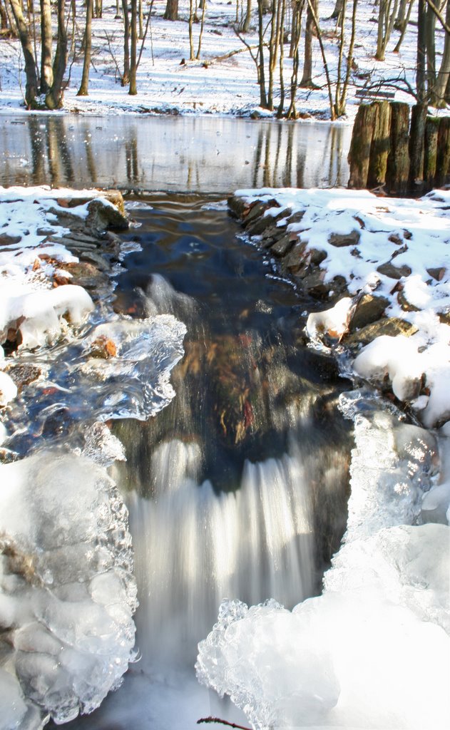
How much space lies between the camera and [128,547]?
2.47 metres

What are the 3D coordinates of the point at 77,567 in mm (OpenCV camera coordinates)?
(-672, 924, 2262)

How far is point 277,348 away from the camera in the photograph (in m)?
3.91

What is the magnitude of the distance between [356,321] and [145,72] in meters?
29.3

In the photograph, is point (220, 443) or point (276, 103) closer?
point (220, 443)

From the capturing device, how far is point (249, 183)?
27.4 feet

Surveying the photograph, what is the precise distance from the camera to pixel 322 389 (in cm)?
350

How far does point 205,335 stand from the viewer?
157 inches

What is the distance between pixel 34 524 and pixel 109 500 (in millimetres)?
385

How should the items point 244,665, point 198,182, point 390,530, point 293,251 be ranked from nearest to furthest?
point 244,665 → point 390,530 → point 293,251 → point 198,182

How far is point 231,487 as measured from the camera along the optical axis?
279cm

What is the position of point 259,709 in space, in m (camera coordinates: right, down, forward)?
(0.13, 1.26, 1.82)

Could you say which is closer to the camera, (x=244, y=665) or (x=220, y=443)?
(x=244, y=665)

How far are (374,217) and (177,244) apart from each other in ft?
7.02

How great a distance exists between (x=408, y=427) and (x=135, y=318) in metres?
2.29

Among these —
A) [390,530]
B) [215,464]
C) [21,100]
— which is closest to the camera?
[390,530]

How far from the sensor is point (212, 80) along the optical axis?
2664 cm

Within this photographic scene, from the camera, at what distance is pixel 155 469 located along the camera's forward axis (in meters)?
2.83

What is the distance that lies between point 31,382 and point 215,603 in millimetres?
1823

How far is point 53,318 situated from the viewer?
12.3 feet

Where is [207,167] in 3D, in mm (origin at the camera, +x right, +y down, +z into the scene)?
(-332, -3834, 9625)

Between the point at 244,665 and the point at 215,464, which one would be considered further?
the point at 215,464

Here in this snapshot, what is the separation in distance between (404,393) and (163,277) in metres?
2.59
